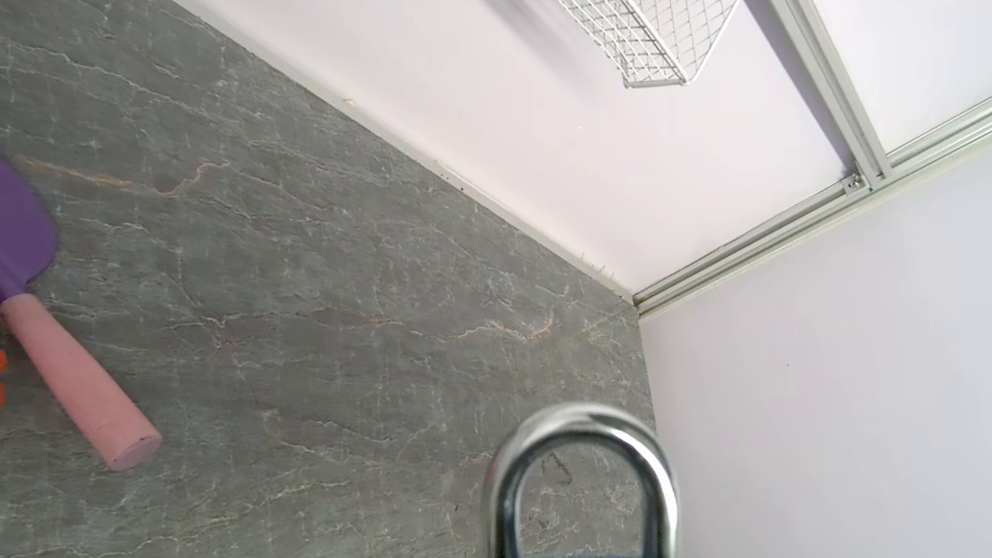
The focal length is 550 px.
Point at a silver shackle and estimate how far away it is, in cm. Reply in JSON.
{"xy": [576, 421], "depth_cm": 8.4}
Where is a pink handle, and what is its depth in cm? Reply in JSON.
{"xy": [101, 410], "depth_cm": 28.7}
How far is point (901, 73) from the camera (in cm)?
62.3
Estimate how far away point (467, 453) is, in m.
0.512
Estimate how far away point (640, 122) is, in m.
0.658
